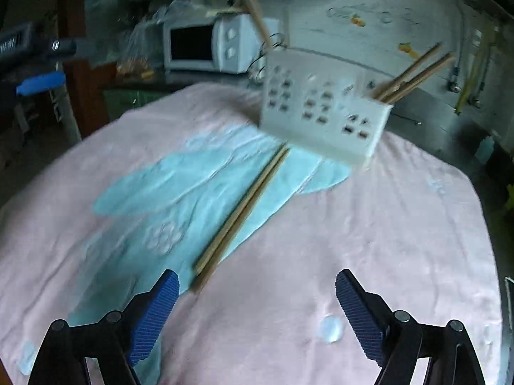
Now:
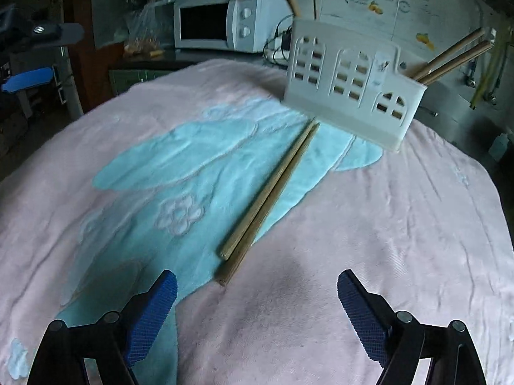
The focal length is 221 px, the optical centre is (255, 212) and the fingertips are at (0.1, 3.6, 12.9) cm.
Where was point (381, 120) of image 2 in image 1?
[347, 142]
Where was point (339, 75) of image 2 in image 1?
[307, 102]
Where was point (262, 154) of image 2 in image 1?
[234, 182]
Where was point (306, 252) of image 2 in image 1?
[265, 267]
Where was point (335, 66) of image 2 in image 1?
[303, 94]
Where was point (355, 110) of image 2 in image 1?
[323, 134]
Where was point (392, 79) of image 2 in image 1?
[356, 101]
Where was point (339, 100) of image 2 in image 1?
[307, 125]
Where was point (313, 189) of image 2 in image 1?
[277, 212]
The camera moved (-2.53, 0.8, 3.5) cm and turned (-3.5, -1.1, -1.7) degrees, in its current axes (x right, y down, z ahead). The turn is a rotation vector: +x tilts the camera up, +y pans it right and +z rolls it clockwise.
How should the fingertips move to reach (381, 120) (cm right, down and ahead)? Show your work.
In image 1: (347, 142)
Lens distortion: too large to triangulate
Depth ≈ 23.7 cm
Right of the camera ≈ 16.6 cm
Down from the camera ≈ -12.1 cm
From the fingertips = (right, down, depth) − fingertips = (16.6, -12.1, 23.7) − (0.1, 3.6, 12.9) = (16.5, -15.7, 10.8) cm
Between the fingers? no
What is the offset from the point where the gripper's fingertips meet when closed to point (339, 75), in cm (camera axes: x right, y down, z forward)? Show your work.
In image 1: (307, 102)
Lens distortion: too large to triangulate
Depth ≈ 22.8 cm
Right of the camera ≈ 10.8 cm
Down from the camera ≈ -17.7 cm
From the fingertips = (right, down, depth) − fingertips = (10.8, -17.7, 22.8) − (0.1, 3.6, 12.9) = (10.7, -21.3, 9.9) cm
Between the fingers? no
